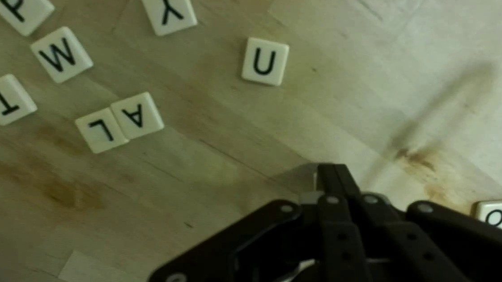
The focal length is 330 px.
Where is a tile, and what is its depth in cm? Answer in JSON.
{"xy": [61, 54], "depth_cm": 14.4}
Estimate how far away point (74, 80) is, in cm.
15.2
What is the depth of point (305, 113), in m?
0.16
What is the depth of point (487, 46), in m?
0.15
